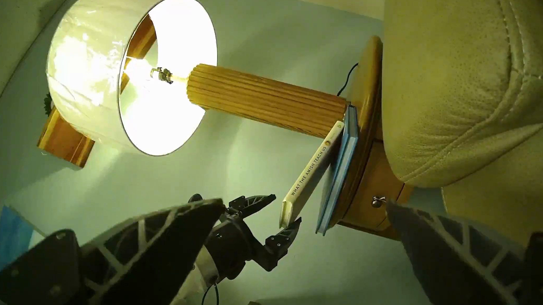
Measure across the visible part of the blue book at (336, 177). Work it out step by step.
Physical size: about 23.3 cm
Opposite edges: (320, 233), (356, 111)
Size in pixels = sqrt((356 - 320)^2 + (233 - 111)^2) = 127 px
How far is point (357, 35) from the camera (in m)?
1.256
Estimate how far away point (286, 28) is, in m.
1.257
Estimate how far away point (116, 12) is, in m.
0.502
